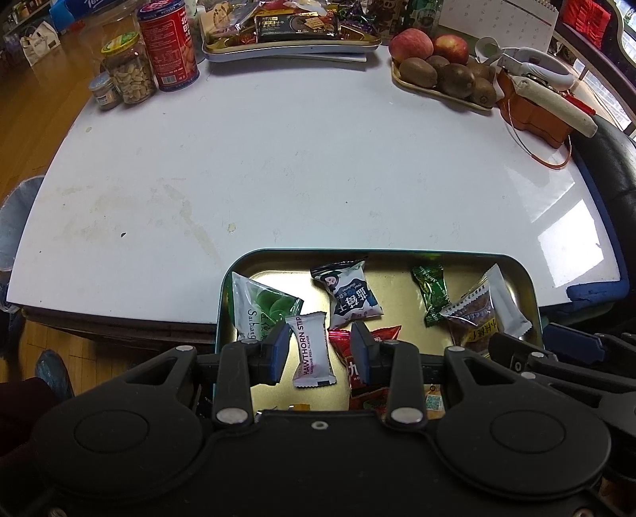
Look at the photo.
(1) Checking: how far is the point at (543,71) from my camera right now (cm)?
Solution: 33.1
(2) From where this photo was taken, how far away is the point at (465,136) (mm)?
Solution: 385
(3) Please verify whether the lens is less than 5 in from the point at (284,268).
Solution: no
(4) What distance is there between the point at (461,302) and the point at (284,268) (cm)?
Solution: 16.8
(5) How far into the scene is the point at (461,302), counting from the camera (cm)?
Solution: 25.0
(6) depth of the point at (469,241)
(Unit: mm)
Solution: 312
